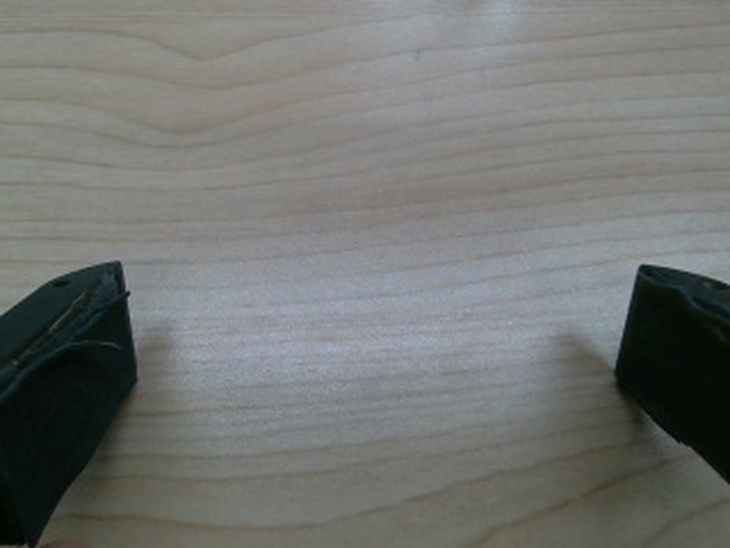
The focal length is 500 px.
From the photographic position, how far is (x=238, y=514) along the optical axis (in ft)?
0.28

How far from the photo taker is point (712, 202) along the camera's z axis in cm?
11.8

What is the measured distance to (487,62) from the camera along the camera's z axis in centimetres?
13.2

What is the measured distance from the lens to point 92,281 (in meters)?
0.07

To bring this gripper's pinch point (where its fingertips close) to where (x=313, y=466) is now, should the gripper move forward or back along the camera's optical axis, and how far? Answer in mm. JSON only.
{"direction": "back", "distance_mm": 22}

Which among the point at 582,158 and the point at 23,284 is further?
the point at 582,158

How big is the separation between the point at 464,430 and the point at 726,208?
0.263 feet

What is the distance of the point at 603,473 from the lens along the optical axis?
0.305ft

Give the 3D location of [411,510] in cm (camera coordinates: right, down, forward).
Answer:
(0.8, 4.2, 8.8)

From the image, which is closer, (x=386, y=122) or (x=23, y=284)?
(x=23, y=284)

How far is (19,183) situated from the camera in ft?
0.36

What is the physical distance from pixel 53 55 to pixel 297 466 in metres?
0.12

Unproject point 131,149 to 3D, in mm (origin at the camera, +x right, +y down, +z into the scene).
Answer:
(-56, -30, 115)

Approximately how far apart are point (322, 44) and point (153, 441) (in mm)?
106

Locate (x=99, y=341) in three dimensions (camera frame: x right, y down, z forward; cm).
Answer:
(-4.0, 1.0, 7.1)

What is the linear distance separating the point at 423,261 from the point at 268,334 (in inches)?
1.43

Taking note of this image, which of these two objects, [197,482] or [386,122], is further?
[386,122]

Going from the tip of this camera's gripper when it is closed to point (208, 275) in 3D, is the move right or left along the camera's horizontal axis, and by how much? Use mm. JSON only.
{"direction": "left", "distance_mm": 34}

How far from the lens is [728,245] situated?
0.11m

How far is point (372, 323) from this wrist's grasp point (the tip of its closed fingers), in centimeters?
1.3

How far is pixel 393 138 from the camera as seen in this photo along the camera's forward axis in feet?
0.40

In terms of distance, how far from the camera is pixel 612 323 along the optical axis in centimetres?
10.5

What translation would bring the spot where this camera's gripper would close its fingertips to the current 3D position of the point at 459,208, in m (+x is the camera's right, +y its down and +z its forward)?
(0.021, -0.017, 0.001)

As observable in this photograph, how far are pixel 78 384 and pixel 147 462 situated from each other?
0.03 meters

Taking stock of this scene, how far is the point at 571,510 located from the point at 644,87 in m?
0.10
